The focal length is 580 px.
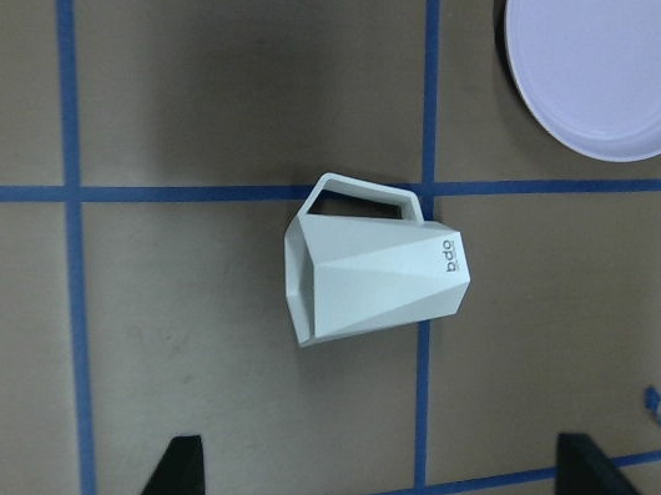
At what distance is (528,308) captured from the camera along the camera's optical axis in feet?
1.498

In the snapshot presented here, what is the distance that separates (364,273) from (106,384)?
0.180 meters

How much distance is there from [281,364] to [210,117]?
0.173 meters

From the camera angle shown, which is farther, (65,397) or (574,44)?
(574,44)

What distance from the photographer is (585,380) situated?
485mm

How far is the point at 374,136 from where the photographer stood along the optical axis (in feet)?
1.299

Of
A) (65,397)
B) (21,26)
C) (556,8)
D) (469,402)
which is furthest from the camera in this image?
(469,402)

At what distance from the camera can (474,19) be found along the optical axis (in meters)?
0.403

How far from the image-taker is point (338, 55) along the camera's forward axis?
0.380m

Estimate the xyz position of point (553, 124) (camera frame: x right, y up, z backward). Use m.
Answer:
(0.167, 0.093, -0.428)

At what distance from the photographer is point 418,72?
398 mm

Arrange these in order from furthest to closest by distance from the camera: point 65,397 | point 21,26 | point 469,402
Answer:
point 469,402 > point 65,397 > point 21,26

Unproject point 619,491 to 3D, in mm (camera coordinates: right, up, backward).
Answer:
(58, -50, -117)

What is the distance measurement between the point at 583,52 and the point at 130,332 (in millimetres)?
381

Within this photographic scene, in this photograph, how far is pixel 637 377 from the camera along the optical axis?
1.646 ft

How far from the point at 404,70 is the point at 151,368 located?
0.859 ft

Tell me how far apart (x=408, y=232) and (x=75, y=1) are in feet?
0.784

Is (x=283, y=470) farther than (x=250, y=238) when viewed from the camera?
Yes

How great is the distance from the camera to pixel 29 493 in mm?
368

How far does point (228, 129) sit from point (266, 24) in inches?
2.79

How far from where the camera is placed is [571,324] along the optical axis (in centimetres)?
47.2

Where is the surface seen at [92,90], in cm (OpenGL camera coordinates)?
(-14.1, 9.3, -34.2)
